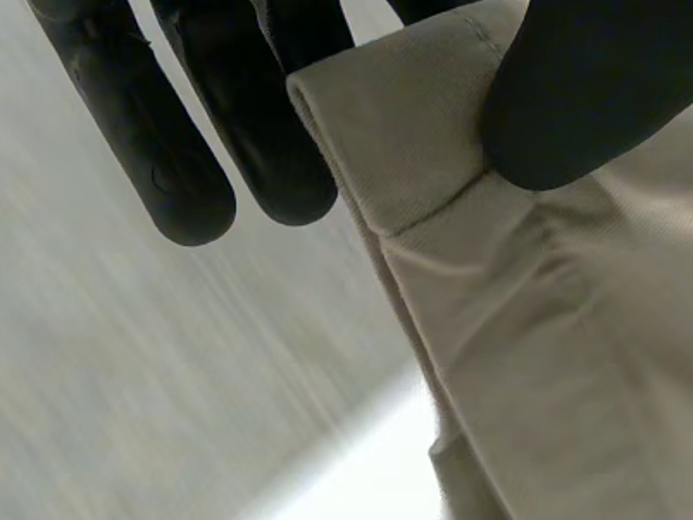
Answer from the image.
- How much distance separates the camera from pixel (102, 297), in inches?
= 27.0
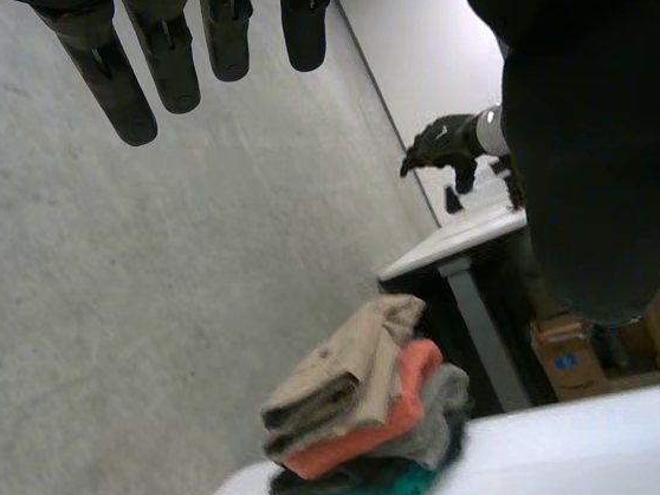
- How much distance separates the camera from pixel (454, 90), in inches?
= 95.8
